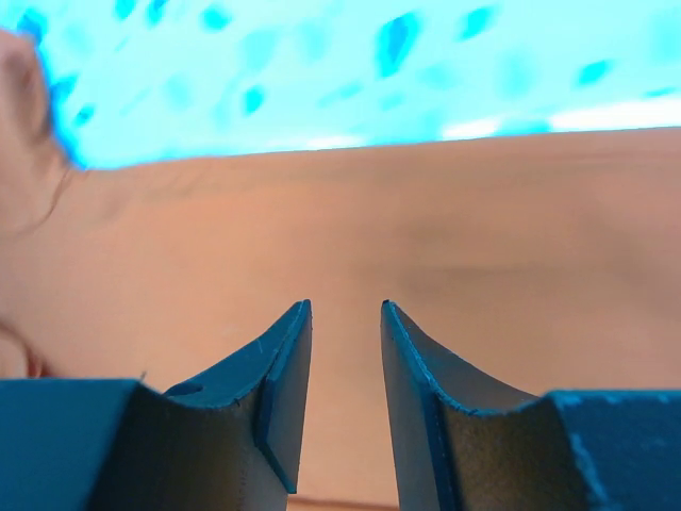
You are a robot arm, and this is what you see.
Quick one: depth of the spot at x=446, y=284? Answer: About 19.1 centimeters
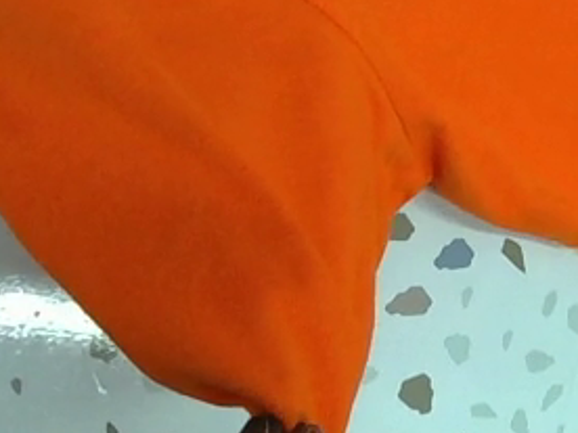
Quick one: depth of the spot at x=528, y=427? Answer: About 35.0 centimeters
